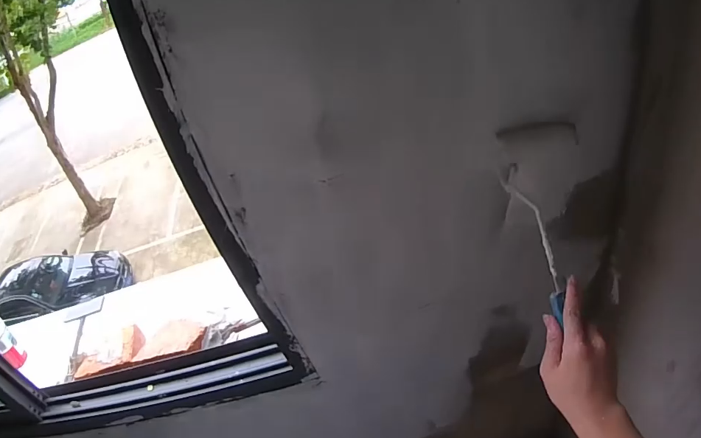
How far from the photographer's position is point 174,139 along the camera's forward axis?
16.01 inches

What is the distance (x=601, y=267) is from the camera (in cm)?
69.3

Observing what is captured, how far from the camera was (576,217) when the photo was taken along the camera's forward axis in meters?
0.608

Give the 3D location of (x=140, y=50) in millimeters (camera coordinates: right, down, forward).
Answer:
(-191, -141, 347)

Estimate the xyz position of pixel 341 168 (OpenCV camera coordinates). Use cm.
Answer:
(-1.0, -5.3, 47.3)

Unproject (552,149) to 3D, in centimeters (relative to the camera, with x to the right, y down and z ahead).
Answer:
(24.5, -8.4, 50.9)

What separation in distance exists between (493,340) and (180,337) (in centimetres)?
58.1

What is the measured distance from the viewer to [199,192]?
1.481ft

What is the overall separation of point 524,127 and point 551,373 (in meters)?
0.278

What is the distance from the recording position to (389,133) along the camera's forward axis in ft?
1.504

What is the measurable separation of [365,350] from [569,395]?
360 mm

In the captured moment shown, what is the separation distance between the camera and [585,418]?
0.387 metres

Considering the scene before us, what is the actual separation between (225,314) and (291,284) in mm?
365

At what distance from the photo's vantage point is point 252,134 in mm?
431

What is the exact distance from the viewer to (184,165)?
42.7 centimetres

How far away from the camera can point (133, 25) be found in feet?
1.089
